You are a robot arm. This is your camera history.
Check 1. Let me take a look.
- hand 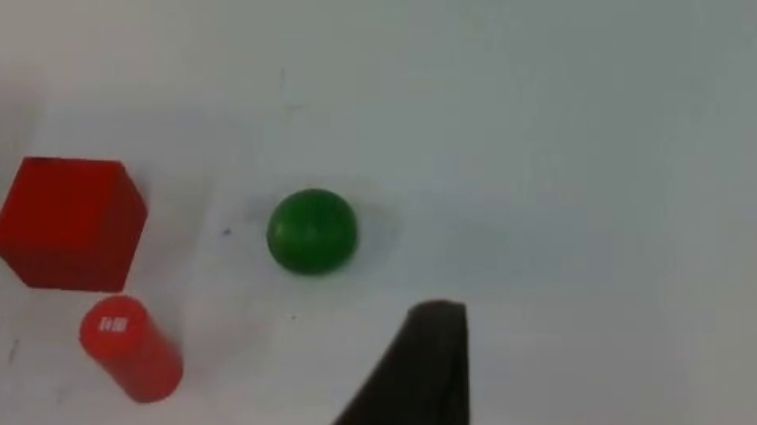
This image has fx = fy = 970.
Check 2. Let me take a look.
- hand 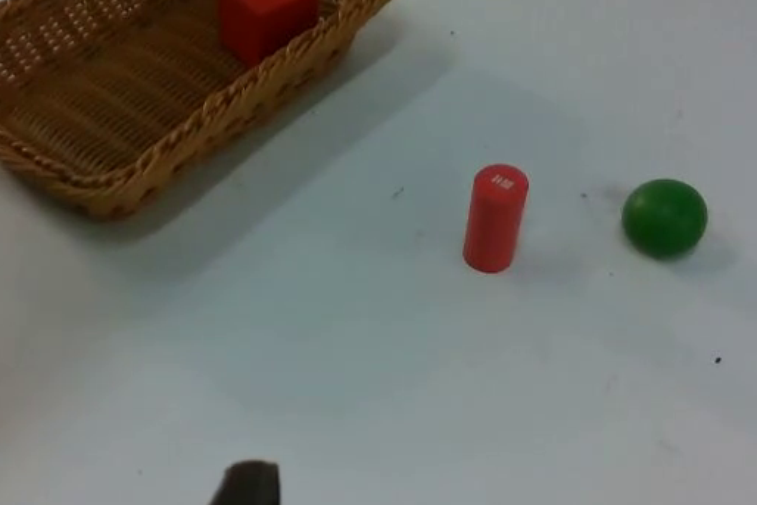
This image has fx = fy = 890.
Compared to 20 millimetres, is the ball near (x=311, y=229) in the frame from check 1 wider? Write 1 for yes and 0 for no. 1
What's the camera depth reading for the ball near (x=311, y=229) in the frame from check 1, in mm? roughly 480 millimetres
